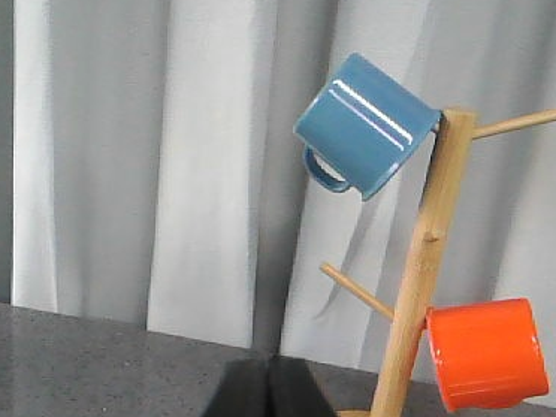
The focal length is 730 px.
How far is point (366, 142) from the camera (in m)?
0.443
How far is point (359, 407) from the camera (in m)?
0.654
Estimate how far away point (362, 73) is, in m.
0.451
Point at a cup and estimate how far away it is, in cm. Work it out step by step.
Pixel: (363, 124)
Opposite edges: (316, 99), (401, 164)
Span in pixels = sqrt((401 - 316)**2 + (164 - 99)**2) = 107 px
Real span ~ 6.5 cm
Depth = focal length * real span / span in pixels = 730 * 6.5 / 107 = 44.3 cm
